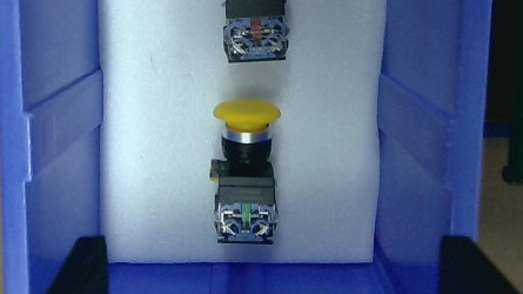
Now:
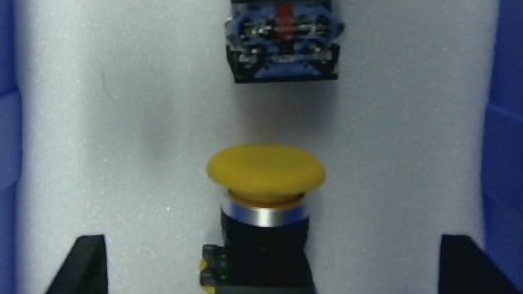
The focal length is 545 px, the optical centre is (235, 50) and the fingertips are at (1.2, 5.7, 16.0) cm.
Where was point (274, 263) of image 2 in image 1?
[252, 164]
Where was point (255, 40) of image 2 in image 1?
[239, 38]
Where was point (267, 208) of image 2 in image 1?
[247, 132]
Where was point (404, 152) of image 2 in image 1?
[330, 102]
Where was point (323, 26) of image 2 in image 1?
[278, 30]
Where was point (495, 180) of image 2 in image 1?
[384, 120]
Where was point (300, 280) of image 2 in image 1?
[266, 173]
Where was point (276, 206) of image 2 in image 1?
[253, 131]
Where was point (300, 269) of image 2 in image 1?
[266, 168]
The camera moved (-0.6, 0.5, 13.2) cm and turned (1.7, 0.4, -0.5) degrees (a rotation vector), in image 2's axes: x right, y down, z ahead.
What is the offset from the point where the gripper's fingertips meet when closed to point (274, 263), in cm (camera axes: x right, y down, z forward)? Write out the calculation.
Same point in image 1: (252, 164)
Lens distortion: small
With the camera's turn undone = (252, 164) rotated by (-1.7, -0.4, 0.5) degrees = (247, 181)
Parallax in y = 181 − 263 = -82 px
Pixels from centre = 181 − 50 = 131 px
Depth = (focal length × move down − pixels from centre × move ahead) ÷ parallax = (545 × 0.5 − 131 × 13.2) ÷ (-82) = (272.5 − 1729.2) ÷ (-82) = -1456.7 ÷ (-82) = 17.8 cm
Right of the camera = (x − centre x) × depth ÷ focal length = (274 − 235) × 17.8 ÷ 545 = 1.3 cm
Down from the camera = (y − centre y) × depth ÷ focal length = (263 − 50) × 17.8 ÷ 545 = 7.0 cm
From the fingertips = (right, down, depth) − fingertips = (1.3, 7.0, 17.8) − (1.2, 5.7, 16.0) = (0.1, 1.3, 1.8) cm
Between the fingers? no
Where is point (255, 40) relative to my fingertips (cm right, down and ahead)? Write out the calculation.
Same point in image 1: (239, 38)
Lens distortion: small
With the camera's turn undone = (239, 38) rotated by (-1.7, -0.4, 0.5) degrees = (235, 54)
Parallax in x = 235 − 255 = -20 px
Pixels from centre = 235 − 235 = 0 px
Depth = (focal length × move right − pixels from centre × move ahead) ÷ parallax = (545 × (-0.6) − 0 × 13.2) ÷ (-20) = (-327 − 0) ÷ (-20) = -327 ÷ (-20) = 16.4 cm
Right of the camera = (x − centre x) × depth ÷ focal length = (255 − 235) × 16.4 ÷ 545 = 0.6 cm
Down from the camera = (y − centre y) × depth ÷ focal length = (40 − 50) × 16.4 ÷ 545 = -0.3 cm
From the fingertips = (right, down, depth) − fingertips = (0.6, -0.3, 16.4) − (1.2, 5.7, 16.0) = (-0.6, -6.0, 0.4) cm
Between the fingers? no
